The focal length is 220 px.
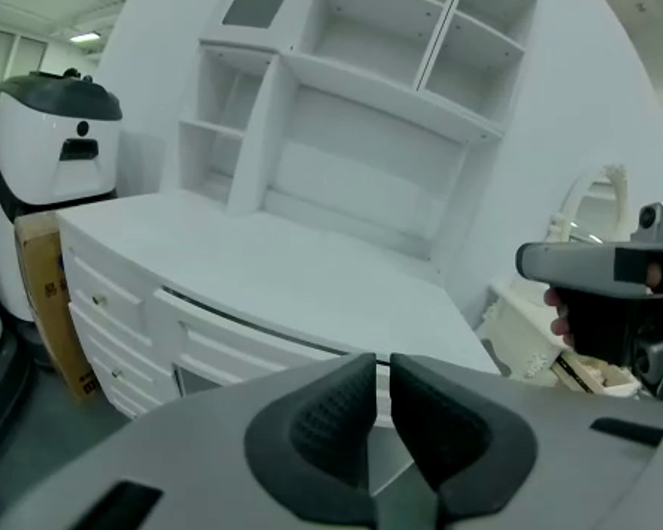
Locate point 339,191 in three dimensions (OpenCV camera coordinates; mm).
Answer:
(26, -292, 882)

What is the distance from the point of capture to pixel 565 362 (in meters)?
0.531

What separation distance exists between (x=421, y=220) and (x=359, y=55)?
729 millimetres

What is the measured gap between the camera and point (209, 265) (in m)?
0.446

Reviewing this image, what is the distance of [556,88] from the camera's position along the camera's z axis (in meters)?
0.542

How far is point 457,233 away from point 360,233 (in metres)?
0.386

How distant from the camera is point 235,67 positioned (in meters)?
0.691

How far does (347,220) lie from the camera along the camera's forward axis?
904 millimetres

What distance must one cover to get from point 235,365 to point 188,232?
339 millimetres

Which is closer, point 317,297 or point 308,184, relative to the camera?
point 317,297

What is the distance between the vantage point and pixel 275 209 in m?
0.922

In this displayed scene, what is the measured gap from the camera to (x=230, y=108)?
81.6 cm

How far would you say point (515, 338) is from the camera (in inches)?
27.80

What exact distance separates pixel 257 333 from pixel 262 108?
0.633m

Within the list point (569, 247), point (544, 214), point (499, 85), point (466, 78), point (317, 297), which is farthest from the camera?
point (544, 214)

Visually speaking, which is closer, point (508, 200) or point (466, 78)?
point (466, 78)

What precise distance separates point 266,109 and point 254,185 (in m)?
0.262

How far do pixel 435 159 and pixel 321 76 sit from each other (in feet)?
1.729

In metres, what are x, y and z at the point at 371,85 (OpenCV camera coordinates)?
(0.093, -0.543, 0.561)

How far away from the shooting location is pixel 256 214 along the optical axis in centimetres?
84.6

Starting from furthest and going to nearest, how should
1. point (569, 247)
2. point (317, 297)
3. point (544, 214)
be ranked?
point (544, 214) > point (317, 297) > point (569, 247)

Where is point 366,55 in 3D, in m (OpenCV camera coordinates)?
(0.091, -0.820, 0.678)

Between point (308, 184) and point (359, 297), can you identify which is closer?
point (359, 297)
